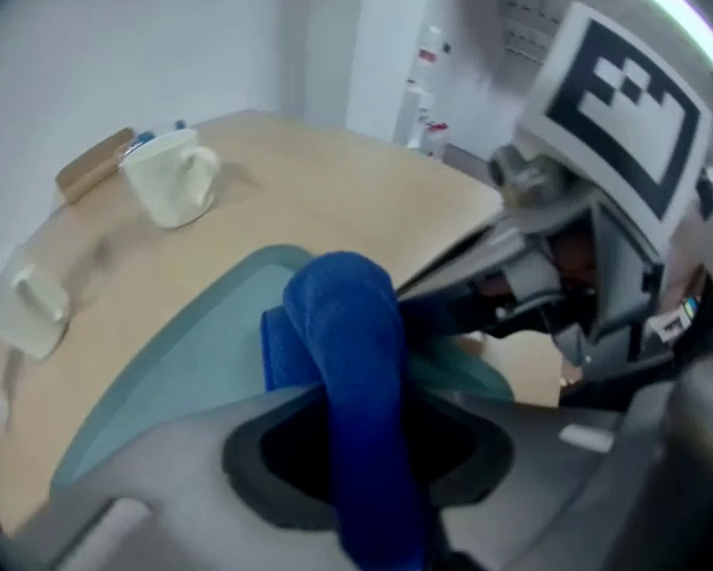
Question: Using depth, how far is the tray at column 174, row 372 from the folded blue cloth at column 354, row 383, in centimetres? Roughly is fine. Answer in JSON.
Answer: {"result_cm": 13}

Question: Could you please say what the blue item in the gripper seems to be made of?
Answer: It seems to be made of soft fabric.

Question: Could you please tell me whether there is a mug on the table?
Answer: Yes, there is a mug on the table.

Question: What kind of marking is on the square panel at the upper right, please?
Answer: A black-and-white blocky marker pattern

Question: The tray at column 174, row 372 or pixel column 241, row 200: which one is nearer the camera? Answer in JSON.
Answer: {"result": "tray at column 174, row 372"}

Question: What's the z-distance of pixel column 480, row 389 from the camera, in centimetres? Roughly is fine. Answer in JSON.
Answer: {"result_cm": 13}

